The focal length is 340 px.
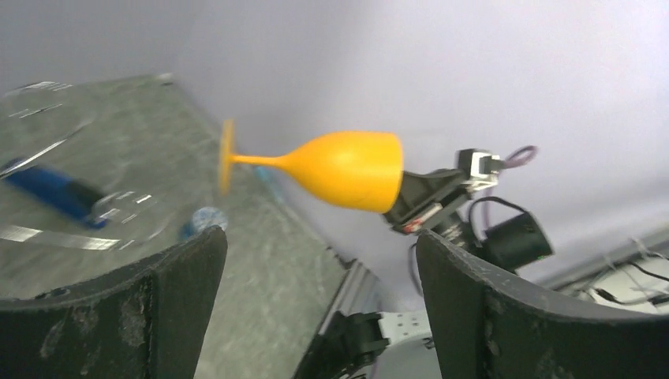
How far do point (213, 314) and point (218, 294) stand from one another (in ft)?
0.131

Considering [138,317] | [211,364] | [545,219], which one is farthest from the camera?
[545,219]

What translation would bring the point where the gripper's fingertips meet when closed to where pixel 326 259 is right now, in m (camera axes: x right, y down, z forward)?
(-0.012, 0.154, 0.715)

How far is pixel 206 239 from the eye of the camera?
126 millimetres

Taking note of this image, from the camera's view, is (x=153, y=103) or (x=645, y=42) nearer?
(x=645, y=42)

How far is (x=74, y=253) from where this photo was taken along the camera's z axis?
50.8cm

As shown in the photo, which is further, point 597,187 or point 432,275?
point 597,187

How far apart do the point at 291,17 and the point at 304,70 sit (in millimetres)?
110

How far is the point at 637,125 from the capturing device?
59.3cm

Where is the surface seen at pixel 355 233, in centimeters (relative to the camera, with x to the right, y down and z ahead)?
(5.8, 11.1, 91.0)

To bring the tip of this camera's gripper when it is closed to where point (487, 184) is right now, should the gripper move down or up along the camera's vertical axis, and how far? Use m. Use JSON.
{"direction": "up", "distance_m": 0.026}

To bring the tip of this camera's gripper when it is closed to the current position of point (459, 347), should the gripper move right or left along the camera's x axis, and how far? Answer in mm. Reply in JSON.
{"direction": "right", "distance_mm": 42}

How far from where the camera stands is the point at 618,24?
0.550 metres

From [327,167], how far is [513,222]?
243 mm

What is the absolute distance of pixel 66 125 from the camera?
24.24 inches

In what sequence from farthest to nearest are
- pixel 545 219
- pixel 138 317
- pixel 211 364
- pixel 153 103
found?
pixel 153 103, pixel 545 219, pixel 211 364, pixel 138 317

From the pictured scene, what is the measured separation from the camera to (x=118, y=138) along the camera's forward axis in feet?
2.203

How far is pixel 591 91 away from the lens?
23.47 inches

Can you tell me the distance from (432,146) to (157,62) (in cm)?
68.5

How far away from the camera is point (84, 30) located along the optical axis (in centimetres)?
59.7

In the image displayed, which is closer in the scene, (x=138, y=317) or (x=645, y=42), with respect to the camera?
(x=138, y=317)

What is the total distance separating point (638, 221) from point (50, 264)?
39.85 inches

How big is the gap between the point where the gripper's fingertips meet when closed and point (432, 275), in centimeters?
5.1

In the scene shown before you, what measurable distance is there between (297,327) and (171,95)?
2.069ft

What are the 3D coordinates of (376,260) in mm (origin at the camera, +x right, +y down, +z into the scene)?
(117, 188, 927)

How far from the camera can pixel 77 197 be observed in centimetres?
51.0

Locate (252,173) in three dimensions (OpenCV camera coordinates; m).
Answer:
(-0.207, -0.047, 0.874)
